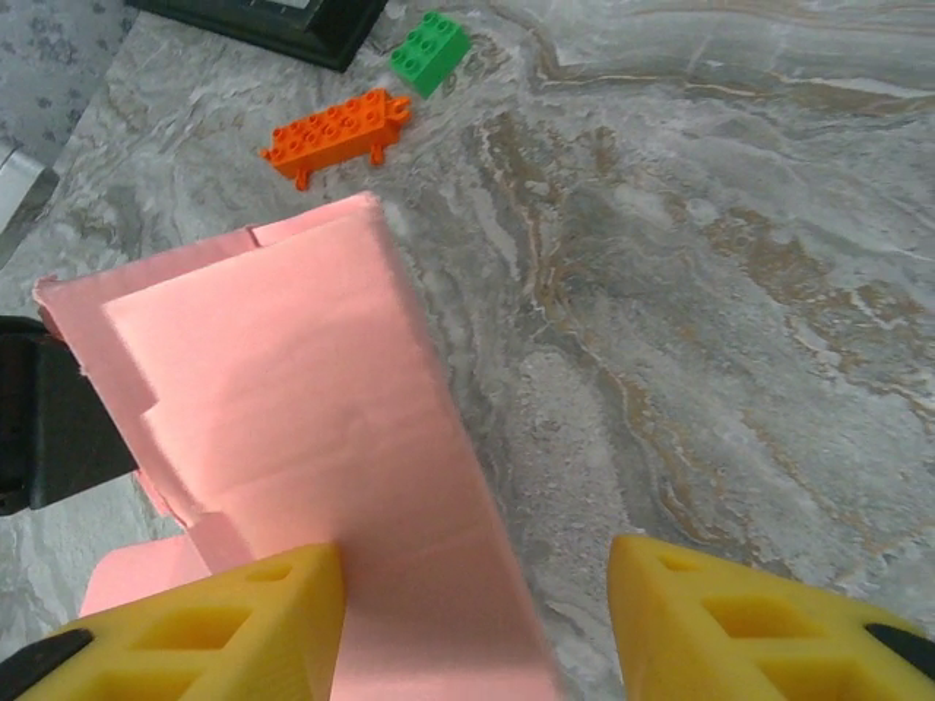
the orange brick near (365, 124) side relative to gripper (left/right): left
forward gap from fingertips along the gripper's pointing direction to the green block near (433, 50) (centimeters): 35
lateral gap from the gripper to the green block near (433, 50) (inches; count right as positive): -1
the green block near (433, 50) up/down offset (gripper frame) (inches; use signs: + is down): -4
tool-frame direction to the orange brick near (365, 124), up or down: up
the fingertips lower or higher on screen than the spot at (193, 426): lower
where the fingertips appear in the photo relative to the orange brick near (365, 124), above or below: below
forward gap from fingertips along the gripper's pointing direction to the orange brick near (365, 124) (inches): 13
